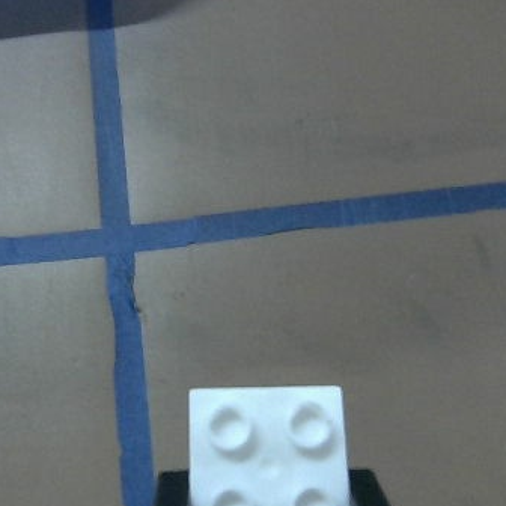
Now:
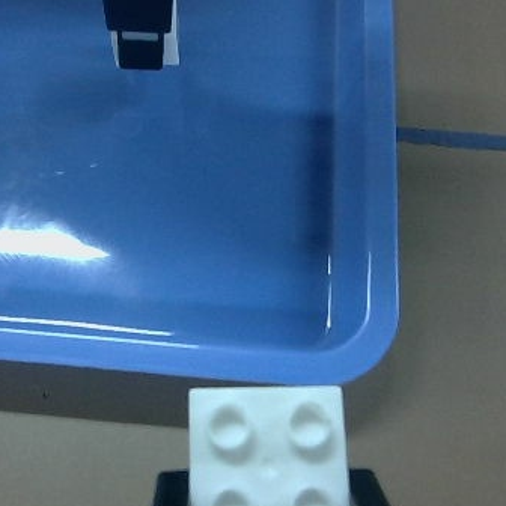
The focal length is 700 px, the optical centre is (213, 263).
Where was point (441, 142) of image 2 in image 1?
out of view
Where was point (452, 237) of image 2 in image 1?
out of view
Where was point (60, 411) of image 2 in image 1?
out of view
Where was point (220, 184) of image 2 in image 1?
out of view
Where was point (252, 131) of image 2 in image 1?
out of view
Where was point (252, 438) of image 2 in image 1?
moved
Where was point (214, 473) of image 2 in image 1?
moved
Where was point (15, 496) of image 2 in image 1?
out of view
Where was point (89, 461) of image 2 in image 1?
out of view
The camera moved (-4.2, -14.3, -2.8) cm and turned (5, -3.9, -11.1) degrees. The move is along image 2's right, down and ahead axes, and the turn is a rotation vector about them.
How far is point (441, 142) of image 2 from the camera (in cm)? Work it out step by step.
Match in image 1: out of view, so can't triangulate
Depth ~ 36.3 cm
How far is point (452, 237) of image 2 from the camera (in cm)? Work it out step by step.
Match in image 1: out of view, so can't triangulate
Depth ~ 34.1 cm
